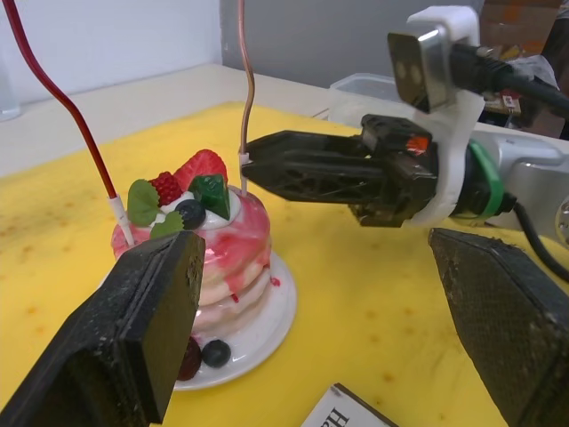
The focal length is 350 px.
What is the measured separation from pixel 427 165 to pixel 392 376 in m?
0.112

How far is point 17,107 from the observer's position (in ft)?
1.640

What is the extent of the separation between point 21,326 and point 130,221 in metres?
0.103

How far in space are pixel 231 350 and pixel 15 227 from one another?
8.58 inches

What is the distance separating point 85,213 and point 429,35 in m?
0.284

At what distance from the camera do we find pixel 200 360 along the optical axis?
0.175 m

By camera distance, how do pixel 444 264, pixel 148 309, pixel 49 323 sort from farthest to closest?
1. pixel 49 323
2. pixel 444 264
3. pixel 148 309

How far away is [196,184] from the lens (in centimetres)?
17.3

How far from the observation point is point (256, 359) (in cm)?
18.1

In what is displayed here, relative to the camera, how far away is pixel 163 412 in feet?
0.228

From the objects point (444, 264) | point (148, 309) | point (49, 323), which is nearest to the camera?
point (148, 309)

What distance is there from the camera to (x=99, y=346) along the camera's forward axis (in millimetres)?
55

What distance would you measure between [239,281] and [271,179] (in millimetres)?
55

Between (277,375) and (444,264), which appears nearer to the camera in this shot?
(444,264)

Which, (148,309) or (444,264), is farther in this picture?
(444,264)

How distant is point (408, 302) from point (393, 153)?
0.100 m

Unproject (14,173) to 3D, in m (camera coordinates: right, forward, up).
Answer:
(-0.273, 0.350, 0.048)

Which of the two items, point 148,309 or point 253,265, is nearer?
point 148,309

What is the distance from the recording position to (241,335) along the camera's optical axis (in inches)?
7.30

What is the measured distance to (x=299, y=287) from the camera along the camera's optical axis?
234mm

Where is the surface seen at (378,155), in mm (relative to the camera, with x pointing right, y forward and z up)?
(49, 186, 34)

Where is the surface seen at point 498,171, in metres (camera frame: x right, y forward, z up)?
(0.117, 0.193, 0.027)

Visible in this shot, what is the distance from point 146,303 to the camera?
6.3 centimetres
